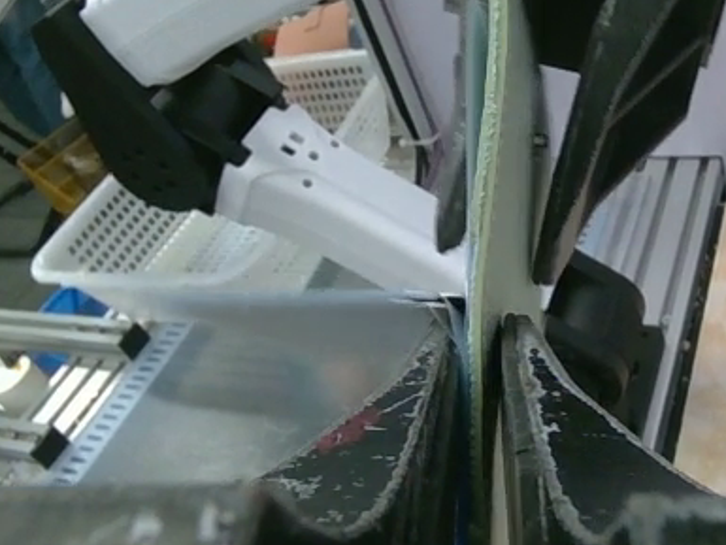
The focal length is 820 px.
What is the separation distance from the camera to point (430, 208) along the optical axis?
1.560 feet

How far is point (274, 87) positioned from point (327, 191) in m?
0.07

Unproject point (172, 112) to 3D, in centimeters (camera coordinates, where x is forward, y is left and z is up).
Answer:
(44.2, 9.7, 8.4)

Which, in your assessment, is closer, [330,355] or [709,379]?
[709,379]

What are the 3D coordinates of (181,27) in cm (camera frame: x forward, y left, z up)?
(39.9, 8.4, 11.6)

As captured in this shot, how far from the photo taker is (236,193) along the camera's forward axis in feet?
1.53

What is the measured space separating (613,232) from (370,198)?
31.9cm

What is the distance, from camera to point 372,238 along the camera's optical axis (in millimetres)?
462

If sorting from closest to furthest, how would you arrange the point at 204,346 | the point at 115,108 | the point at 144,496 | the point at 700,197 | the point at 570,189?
the point at 144,496, the point at 570,189, the point at 115,108, the point at 700,197, the point at 204,346

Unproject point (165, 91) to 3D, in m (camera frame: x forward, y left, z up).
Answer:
(0.440, 0.100, 0.094)

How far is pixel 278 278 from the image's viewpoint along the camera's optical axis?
2.504ft

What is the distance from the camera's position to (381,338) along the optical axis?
2.339ft

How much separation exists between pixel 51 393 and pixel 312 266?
0.908 feet

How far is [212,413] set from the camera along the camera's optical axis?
73.7 centimetres

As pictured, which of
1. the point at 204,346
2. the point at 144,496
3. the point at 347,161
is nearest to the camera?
the point at 144,496

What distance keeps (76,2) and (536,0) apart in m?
0.28

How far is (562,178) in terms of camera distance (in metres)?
0.17

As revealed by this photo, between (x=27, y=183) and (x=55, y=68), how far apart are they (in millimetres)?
3051

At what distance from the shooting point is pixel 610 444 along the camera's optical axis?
86 millimetres

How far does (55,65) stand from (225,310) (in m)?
0.36

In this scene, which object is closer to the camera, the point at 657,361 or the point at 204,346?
the point at 657,361

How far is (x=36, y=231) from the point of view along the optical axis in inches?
116.94

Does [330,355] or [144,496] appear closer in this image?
[144,496]
